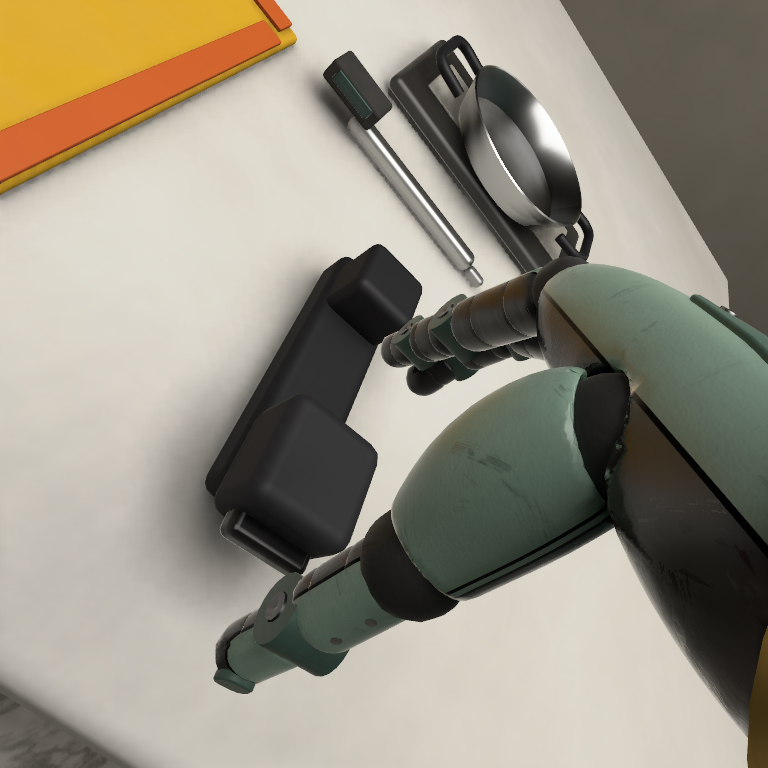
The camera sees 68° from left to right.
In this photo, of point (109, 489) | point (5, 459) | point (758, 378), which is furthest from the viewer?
point (109, 489)

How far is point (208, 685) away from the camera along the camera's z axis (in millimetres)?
244

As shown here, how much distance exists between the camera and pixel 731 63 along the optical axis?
168.5cm

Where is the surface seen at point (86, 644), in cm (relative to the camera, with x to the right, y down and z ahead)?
(-11.4, 10.0, 21.9)

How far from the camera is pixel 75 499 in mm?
232

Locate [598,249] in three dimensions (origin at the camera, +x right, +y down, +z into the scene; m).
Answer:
(0.275, -0.172, 0.733)

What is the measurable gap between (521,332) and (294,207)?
28.1 centimetres

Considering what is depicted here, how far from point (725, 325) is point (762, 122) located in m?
2.158

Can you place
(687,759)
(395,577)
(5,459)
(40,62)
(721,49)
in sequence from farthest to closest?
1. (721,49)
2. (687,759)
3. (40,62)
4. (5,459)
5. (395,577)

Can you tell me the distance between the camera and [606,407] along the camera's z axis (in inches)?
2.93

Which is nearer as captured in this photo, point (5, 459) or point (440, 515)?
point (440, 515)

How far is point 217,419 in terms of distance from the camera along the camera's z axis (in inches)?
11.31

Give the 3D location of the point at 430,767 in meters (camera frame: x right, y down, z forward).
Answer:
(0.025, 0.206, 0.308)

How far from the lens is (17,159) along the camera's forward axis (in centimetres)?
24.9

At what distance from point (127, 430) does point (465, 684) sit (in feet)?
0.804

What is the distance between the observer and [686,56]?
1715 mm

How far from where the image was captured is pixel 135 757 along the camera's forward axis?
22.2 cm

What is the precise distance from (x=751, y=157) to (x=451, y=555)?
221.7cm

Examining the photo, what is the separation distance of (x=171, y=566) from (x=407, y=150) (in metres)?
0.388

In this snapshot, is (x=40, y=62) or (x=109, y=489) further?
(x=40, y=62)

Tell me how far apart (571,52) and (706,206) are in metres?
1.299

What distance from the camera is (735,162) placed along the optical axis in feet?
6.053

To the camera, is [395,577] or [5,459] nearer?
[395,577]
